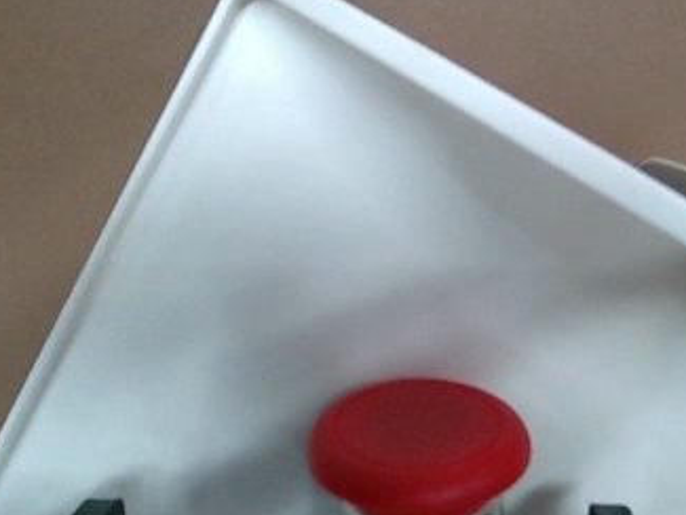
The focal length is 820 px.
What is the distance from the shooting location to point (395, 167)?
0.471 ft

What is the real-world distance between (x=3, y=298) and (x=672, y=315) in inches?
9.81

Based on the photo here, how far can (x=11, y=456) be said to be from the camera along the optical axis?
0.16 metres

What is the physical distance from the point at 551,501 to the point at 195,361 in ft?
0.25

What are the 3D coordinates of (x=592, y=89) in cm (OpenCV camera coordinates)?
(9.0, -6.1, 28.7)

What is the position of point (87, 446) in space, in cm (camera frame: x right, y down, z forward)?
(-4.9, 3.6, 16.3)

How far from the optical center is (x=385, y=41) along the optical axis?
0.13m

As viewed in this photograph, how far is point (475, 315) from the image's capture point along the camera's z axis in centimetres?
15.4

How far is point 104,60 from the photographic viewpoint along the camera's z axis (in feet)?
0.95

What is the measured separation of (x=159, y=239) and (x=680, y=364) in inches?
3.91

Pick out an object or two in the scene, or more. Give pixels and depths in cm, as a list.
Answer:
- red-capped button (418,452): 14.2 cm
- open white drawer (163,205): 14.8 cm

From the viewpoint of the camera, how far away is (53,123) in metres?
0.30

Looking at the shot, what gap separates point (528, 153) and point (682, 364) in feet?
0.17

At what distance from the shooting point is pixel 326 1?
13.3 centimetres

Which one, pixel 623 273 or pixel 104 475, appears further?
pixel 104 475

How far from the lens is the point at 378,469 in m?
0.14

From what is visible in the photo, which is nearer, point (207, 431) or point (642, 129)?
point (207, 431)

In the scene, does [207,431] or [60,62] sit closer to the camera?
[207,431]
